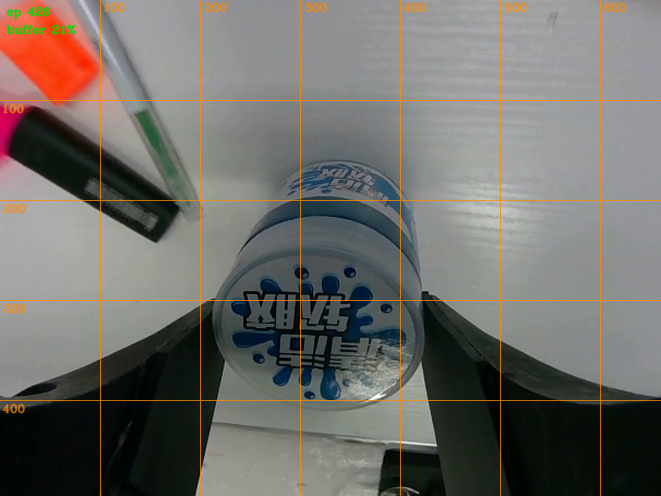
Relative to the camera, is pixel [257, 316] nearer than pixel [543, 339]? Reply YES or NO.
YES
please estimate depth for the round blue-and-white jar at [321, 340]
121 millimeters
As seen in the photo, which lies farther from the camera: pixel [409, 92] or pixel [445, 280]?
Pixel [445, 280]
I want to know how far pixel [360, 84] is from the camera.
175 millimeters
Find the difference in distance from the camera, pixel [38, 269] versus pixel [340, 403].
105 millimeters
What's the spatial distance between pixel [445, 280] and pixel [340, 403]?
105 millimeters
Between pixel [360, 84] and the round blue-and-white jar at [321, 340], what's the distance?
108 millimeters
